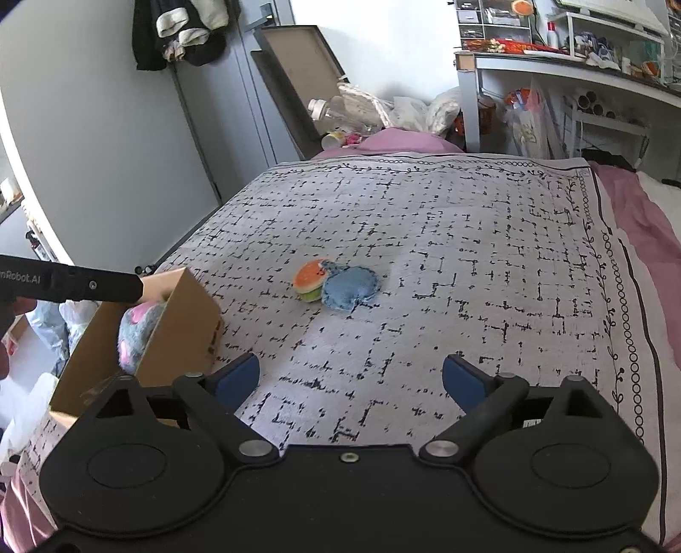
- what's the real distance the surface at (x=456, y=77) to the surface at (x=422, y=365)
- 41.1 inches
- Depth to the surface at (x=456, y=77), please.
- 35.3 inches
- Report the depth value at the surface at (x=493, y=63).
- 19.5 inches
